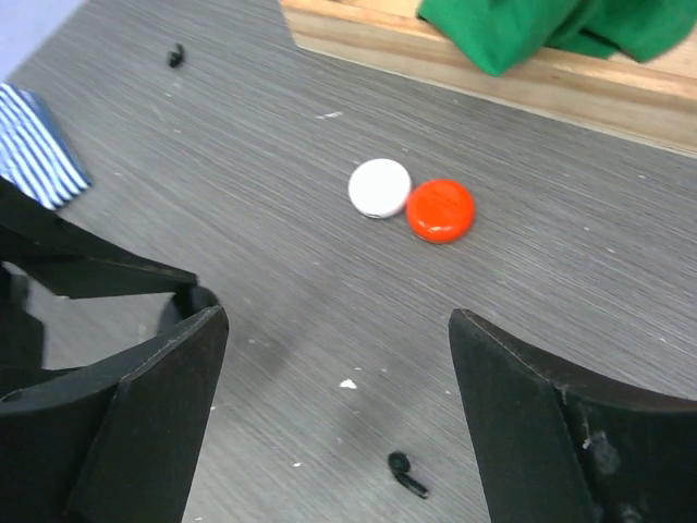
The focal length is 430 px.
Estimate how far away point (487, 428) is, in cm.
11.2
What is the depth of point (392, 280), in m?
0.320
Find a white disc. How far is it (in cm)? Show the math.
Location: (381, 184)
Edges: (349, 189), (411, 189)
Size in the image = 411 - 349 = 62 px
True size ≈ 4.9 cm
Depth = focal length · true size / size in the image = 430 · 4.9 / 62 = 34.0 cm
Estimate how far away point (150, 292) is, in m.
0.244
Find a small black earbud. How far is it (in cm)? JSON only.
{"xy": [398, 462], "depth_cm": 26.7}
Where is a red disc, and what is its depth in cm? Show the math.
Location: (441, 206)
Edges: (406, 211), (474, 211)
Size in the image = 474 - 406 = 68 px
True size ≈ 4.9 cm
Depth = focal length · true size / size in the image = 430 · 4.9 / 68 = 31.0 cm
